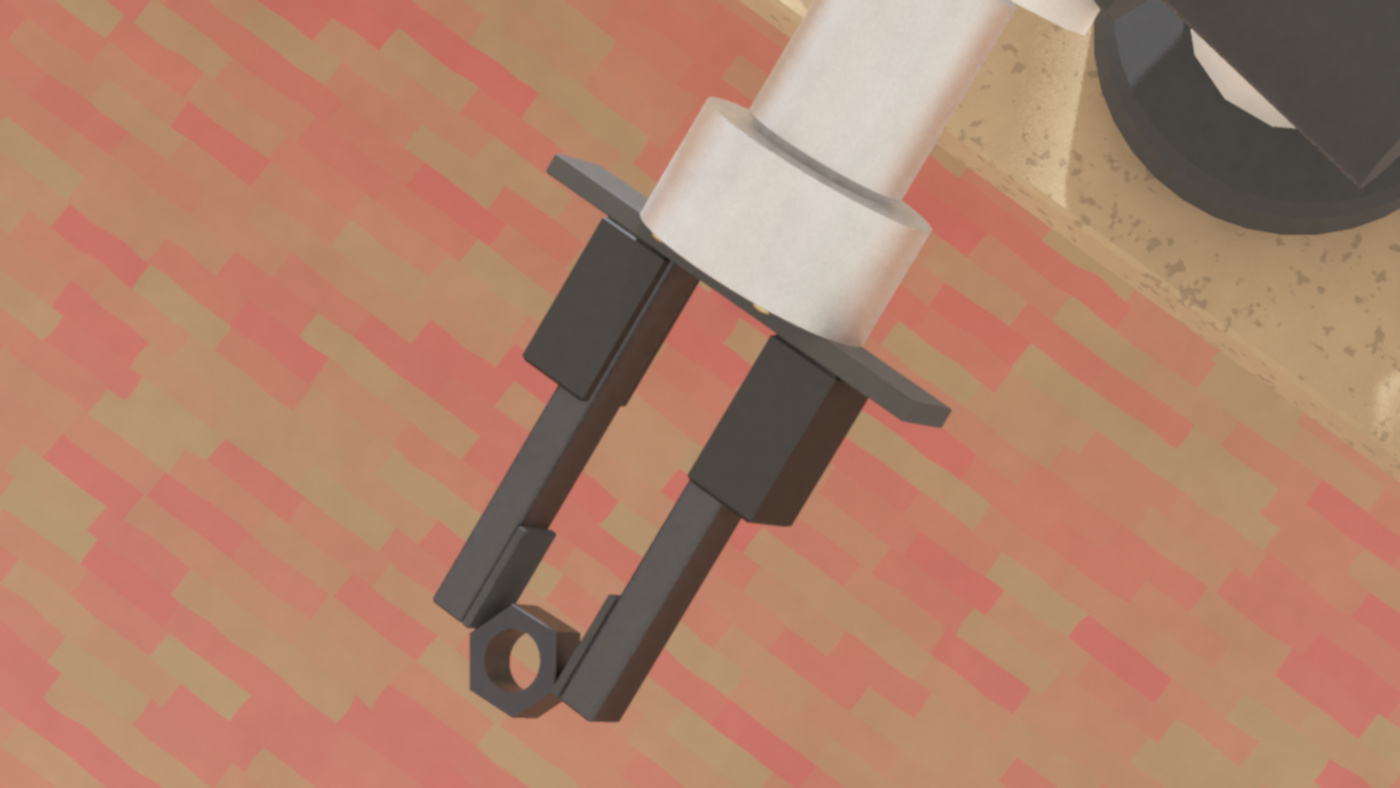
**Question:** what is distance between point 709,594 and the nut at 496,659
**Answer:** Roughly 3.6 ft.

**Question:** Tell me how far it is between point 1124,19 and point 722,691.
**Answer:** Roughly 2.7 ft.

**Question:** Which of point 709,594 and the nut at 496,659 is at the front, depth-wise?
**Answer:** The nut at 496,659.

**Question:** Let me know the depth of point 722,691.
**Answer:** Roughly 7.0 ft.

**Question:** Which is farther from the spot the photo was taken from, point 405,455 or point 805,239?
**Answer:** Point 405,455.

**Question:** Distance of point 992,410 from the lens?
**Answer:** Roughly 7.1 ft.

**Question:** How far from the camera would you say point 837,425 is?
**Answer:** Roughly 3.4 ft.

**Question:** Say the depth of point 1124,19.
**Answer:** Roughly 4.5 ft.

